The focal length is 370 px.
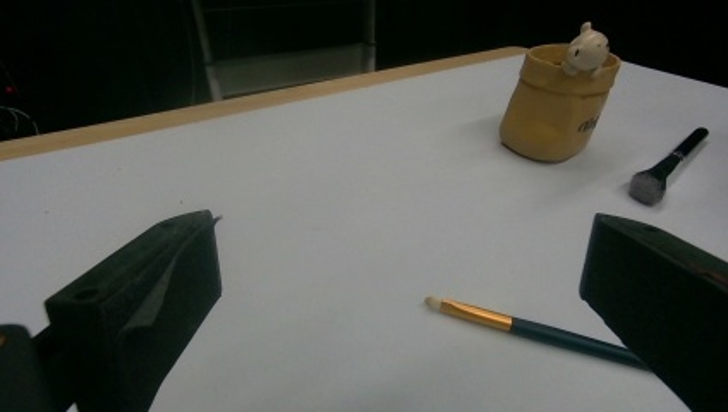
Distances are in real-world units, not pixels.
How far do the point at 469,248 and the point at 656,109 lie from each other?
34.3 centimetres

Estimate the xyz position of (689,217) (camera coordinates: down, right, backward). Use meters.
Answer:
(0.007, 0.232, -0.265)

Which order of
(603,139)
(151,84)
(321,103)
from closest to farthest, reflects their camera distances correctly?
1. (603,139)
2. (321,103)
3. (151,84)

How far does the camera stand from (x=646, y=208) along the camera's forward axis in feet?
0.889

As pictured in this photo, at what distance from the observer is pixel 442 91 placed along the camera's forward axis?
0.455 meters

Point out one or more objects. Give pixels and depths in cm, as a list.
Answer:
- thin brush [531, 328]: 18.5 cm

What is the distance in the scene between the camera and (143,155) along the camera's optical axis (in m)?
0.322

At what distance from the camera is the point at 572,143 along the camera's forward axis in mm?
307

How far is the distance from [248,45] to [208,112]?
1.343 m

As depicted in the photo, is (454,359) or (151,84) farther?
(151,84)

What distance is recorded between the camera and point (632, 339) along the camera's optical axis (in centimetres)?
7.8

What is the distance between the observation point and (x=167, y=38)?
148.3 centimetres

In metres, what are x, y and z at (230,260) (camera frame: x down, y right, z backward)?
(0.032, -0.081, -0.226)

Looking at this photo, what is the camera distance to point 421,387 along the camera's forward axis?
6.52 inches

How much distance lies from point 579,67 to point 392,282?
0.676ft

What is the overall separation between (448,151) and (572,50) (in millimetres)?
120

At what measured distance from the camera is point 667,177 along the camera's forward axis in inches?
10.81

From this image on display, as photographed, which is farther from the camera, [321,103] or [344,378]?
[321,103]
